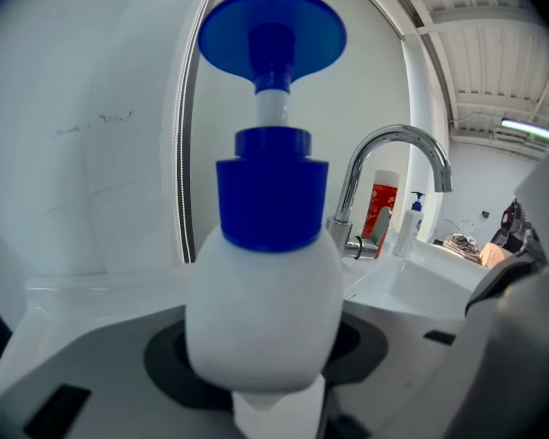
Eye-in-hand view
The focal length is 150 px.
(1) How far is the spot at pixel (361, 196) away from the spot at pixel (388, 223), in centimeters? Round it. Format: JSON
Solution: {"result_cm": 43}
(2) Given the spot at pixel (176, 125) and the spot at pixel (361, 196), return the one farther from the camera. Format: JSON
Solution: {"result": "spot at pixel (361, 196)"}
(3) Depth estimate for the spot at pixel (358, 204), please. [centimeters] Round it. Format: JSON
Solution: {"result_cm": 59}
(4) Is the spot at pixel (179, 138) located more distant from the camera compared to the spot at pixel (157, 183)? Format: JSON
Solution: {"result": true}
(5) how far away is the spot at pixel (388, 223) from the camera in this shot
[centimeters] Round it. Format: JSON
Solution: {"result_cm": 22}
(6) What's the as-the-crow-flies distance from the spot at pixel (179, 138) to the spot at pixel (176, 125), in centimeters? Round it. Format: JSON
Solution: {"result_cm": 3}
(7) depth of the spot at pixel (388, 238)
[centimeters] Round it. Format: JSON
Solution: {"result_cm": 47}
